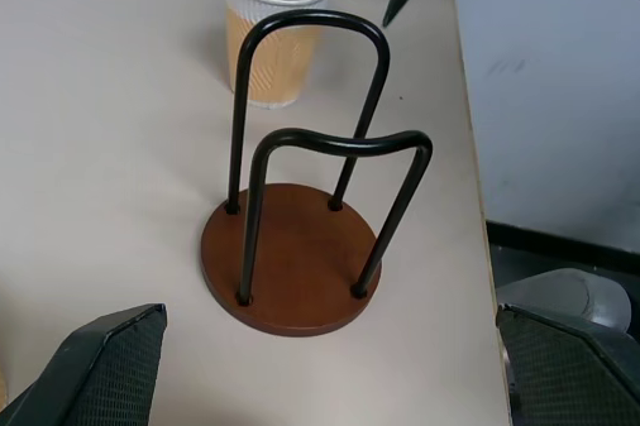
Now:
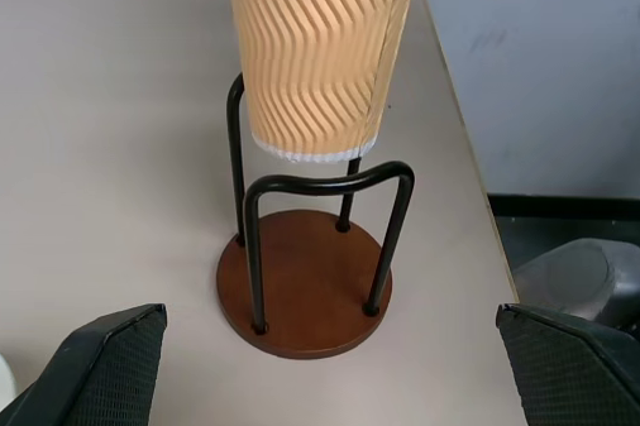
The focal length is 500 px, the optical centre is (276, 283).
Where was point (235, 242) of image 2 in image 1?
[223, 209]
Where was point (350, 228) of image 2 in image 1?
[343, 208]
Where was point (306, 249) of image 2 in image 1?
[295, 223]
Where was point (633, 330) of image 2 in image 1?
hidden
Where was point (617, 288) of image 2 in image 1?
[594, 321]
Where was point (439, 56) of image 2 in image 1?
[459, 61]
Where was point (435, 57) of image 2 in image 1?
[455, 61]
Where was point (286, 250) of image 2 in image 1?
[274, 221]
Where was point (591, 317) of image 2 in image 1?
hidden
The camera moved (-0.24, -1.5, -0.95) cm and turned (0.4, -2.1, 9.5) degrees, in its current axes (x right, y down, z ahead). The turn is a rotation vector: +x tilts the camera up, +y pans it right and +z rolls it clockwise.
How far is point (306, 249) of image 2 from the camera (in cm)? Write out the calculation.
Same point in image 1: (295, 223)
Lens distortion: small
Corrected for the turn = (295, 223) rotated by (-0.4, 2.1, -9.5) degrees = (303, 223)
Parallax in y = 223 - 249 = -26 px
Pixels from centre = 223 - 283 = -60 px
Depth = (focal length × move down - pixels from centre × move ahead) / parallax = (500 × (-1.5) - (-60) × (-0.95)) / (-26) = (-750 - 57) / (-26) = -807 / (-26) = 31.0 cm
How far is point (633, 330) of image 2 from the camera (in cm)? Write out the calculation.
Same point in image 1: hidden, so can't triangulate
Depth by eye ≈ 38.2 cm
